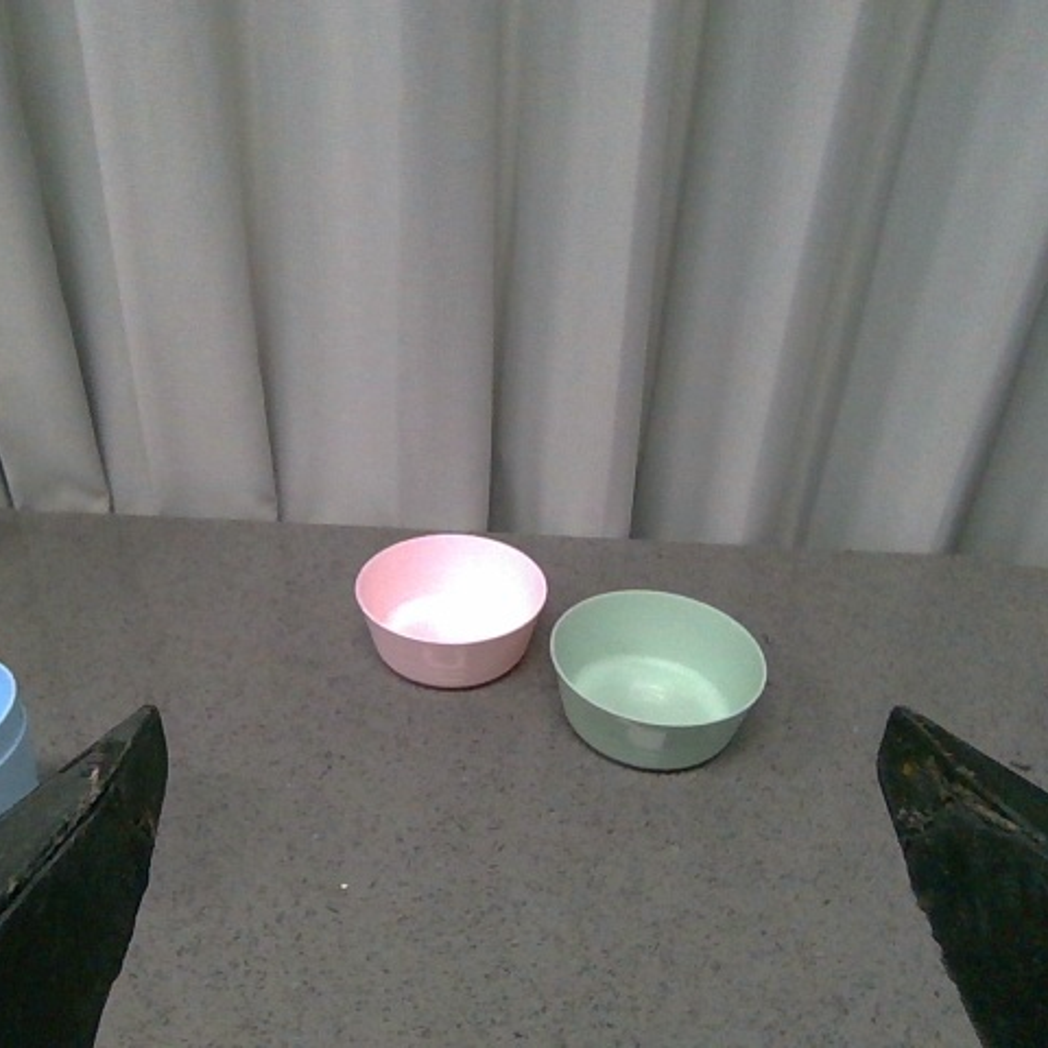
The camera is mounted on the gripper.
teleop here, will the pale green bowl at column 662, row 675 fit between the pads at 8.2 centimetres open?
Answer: Nope.
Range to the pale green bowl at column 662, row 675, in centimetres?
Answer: 53.9 centimetres.
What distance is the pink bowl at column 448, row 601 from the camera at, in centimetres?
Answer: The pink bowl at column 448, row 601 sits about 60.9 centimetres away.
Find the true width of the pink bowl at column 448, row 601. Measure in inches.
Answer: About 4.4 inches across.
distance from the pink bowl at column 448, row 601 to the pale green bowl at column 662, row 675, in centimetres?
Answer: It's about 15.4 centimetres.
